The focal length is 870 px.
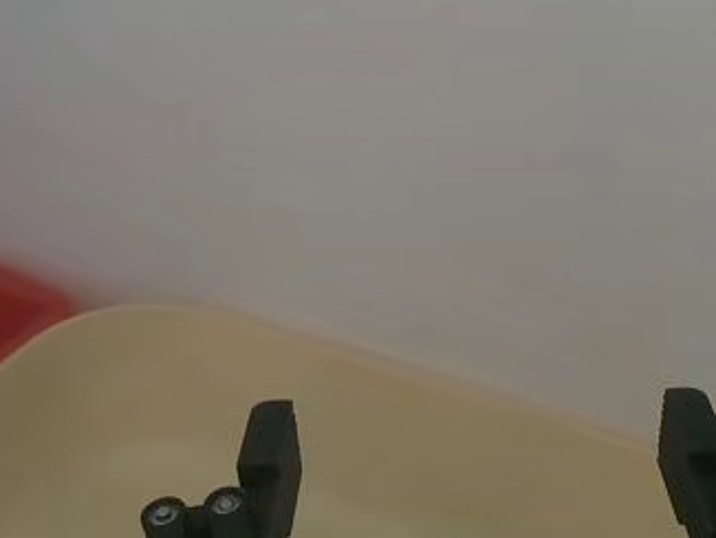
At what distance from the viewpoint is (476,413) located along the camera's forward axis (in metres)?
0.355

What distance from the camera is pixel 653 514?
0.348 m

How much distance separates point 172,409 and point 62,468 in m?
0.050

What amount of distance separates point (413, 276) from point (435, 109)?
72 mm

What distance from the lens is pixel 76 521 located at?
14.55 inches

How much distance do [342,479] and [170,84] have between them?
182mm

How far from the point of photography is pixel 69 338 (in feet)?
1.180

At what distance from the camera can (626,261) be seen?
321mm

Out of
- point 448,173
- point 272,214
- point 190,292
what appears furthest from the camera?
point 190,292

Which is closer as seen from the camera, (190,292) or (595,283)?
(595,283)

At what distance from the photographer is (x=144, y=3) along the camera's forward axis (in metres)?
0.334

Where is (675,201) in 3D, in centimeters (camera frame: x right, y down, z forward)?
(11.4, -2.4, 30.4)

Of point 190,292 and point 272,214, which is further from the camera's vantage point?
point 190,292

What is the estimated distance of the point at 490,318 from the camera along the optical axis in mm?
350

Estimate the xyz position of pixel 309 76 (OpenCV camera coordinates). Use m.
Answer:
(-0.018, -0.072, 0.326)

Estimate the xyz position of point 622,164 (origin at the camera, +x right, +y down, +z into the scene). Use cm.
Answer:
(9.5, -3.8, 30.4)

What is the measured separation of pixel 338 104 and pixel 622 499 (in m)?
0.195

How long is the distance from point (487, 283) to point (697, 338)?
0.274 ft

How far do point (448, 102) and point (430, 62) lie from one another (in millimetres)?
16

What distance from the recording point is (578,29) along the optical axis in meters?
0.287

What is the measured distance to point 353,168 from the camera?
33.9 cm

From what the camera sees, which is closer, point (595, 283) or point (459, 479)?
point (595, 283)

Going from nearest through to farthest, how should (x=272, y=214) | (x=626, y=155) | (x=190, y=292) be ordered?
(x=626, y=155)
(x=272, y=214)
(x=190, y=292)
